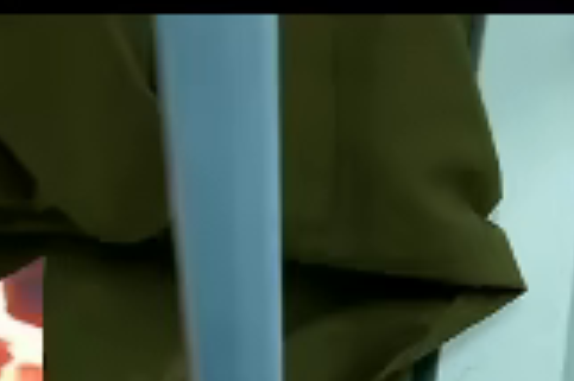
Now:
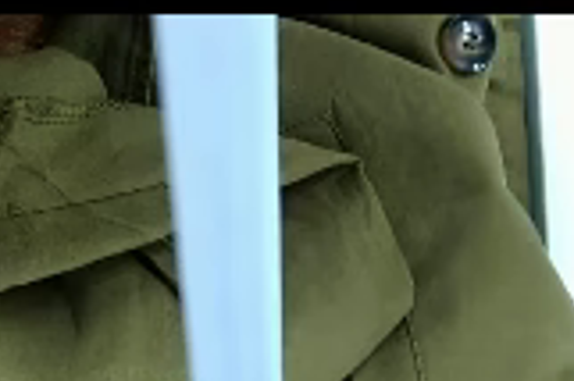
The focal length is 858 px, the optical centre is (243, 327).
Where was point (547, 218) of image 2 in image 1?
[475, 56]
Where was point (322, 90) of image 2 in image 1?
out of view
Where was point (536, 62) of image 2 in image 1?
out of view
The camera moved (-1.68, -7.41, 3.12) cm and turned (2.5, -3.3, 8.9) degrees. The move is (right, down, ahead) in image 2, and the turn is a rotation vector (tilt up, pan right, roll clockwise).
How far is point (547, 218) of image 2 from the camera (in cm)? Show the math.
In image 1: (475, 56)
Lens distortion: small
With the camera's turn undone = (475, 56) rotated by (-2.5, 3.3, -8.9) degrees = (483, 56)
Disparity in y = 56 - 218 = -162 px
Pixels from centre = 56 - 327 = -271 px
Depth = (focal length × move down - pixels from centre × move ahead) / disparity = (858 × (-7.41) - (-271) × 3.12) / (-162) = (-6357.78 - (-845.52)) / (-162) = -5512.26 / (-162) = 34.0 cm
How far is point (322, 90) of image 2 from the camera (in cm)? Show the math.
In image 1: out of view, so can't triangulate
Depth by eye ≈ 28.2 cm
